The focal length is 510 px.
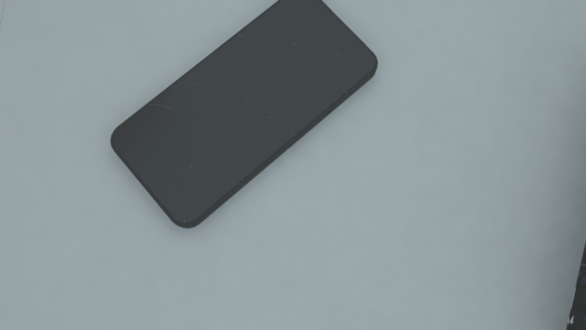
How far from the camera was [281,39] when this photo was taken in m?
0.28

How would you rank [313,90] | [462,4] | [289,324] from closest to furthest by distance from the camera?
[289,324] → [313,90] → [462,4]

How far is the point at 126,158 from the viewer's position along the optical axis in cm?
26.9

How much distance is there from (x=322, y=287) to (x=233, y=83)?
118 millimetres

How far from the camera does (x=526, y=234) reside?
268mm

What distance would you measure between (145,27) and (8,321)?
6.75 inches

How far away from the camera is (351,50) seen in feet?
0.93

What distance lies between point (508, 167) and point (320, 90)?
109 mm

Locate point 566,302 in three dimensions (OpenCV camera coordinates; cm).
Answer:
(13.9, 7.0, 26.0)

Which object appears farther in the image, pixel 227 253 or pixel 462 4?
pixel 462 4

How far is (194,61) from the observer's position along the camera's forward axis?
29.1 centimetres

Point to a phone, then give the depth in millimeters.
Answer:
(242, 107), 276 millimeters

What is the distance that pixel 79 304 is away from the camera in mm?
260

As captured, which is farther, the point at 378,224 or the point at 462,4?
the point at 462,4

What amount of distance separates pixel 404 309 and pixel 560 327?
78 millimetres

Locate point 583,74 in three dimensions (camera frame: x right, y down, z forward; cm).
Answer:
(16.4, -5.1, 28.9)

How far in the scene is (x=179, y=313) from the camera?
259 millimetres

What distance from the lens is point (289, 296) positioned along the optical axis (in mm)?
261
